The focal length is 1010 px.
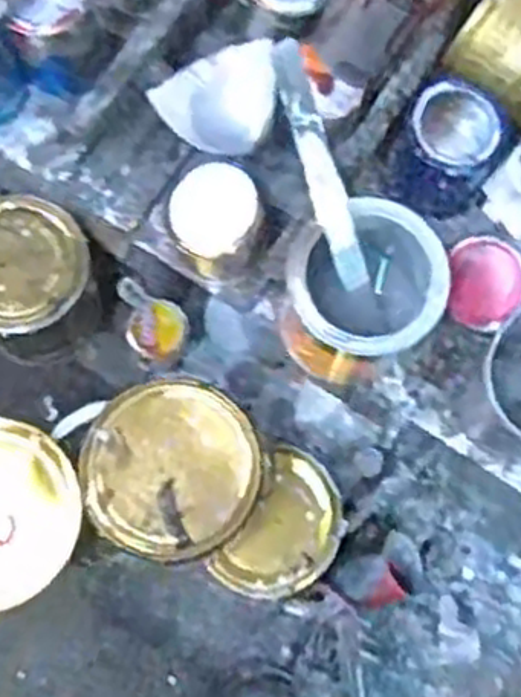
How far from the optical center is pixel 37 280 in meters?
1.19

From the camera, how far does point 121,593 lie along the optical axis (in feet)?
4.28

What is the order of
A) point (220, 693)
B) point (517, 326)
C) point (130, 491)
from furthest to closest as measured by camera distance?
point (220, 693) → point (130, 491) → point (517, 326)

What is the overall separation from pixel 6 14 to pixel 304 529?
62.2 cm

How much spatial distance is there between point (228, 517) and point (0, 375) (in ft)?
1.92

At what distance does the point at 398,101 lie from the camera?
0.77 metres

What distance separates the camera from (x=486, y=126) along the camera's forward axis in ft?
2.37

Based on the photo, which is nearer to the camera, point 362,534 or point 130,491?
point 130,491

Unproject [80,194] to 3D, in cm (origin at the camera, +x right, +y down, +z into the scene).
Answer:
(-14.8, -12.7, 83.8)

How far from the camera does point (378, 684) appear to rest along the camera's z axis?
1277 millimetres

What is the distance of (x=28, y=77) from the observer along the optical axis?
81.9cm

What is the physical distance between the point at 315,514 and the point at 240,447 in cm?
22.7

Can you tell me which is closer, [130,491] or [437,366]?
[437,366]

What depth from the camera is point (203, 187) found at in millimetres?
752

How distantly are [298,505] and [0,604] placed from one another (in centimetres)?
34.1

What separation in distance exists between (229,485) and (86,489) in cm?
12.7

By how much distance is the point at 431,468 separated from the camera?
4.344ft

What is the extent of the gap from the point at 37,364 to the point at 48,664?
38.2cm

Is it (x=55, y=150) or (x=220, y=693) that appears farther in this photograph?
(x=220, y=693)

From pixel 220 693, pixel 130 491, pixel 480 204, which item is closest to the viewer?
pixel 480 204

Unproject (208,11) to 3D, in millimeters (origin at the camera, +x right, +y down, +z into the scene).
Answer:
(-46, -297, 878)

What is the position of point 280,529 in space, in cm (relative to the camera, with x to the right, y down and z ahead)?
(2.3, 19.6, 112.3)

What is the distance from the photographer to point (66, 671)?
129.0cm
